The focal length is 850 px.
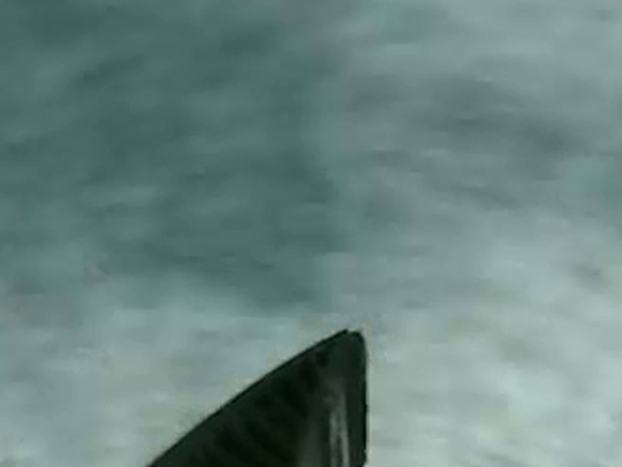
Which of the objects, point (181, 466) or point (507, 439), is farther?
point (507, 439)

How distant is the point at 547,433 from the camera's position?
13.3 cm

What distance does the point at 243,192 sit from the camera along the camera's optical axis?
126 millimetres

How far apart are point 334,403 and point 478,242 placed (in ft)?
0.10

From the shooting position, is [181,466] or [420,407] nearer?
[181,466]

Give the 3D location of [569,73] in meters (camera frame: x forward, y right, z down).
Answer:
(0.114, 0.035, -0.022)

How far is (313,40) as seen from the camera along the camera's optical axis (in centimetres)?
11.7

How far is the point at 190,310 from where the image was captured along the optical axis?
0.13 metres

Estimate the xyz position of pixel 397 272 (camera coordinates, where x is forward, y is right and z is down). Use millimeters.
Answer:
(127, 13, 6)

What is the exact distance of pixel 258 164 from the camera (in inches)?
4.88

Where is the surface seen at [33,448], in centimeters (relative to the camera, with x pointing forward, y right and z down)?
(14.4, -4.3, 3.3)

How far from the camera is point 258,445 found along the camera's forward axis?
10.3 centimetres

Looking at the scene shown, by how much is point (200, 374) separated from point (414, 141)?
49mm

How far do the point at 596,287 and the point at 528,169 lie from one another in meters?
0.02

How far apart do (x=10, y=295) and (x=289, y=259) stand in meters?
0.04

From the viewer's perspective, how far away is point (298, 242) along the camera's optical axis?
0.417 feet

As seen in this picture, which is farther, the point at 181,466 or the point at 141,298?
the point at 141,298

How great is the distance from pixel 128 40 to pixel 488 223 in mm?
56

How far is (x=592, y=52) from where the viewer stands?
11.2cm

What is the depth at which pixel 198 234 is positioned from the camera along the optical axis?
0.423ft

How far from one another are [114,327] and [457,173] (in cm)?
5.7
